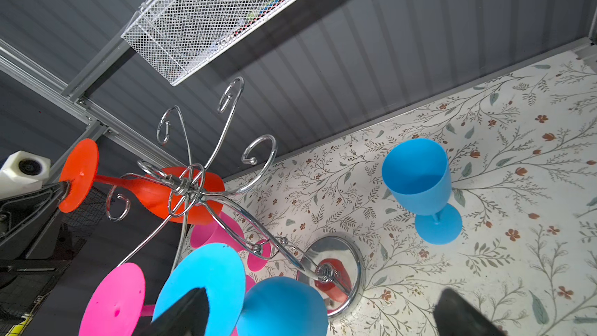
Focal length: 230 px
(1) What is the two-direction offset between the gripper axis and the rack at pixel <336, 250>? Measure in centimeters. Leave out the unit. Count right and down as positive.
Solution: (3.3, 25.9)
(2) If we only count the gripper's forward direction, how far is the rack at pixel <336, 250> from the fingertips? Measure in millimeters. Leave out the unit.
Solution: 285
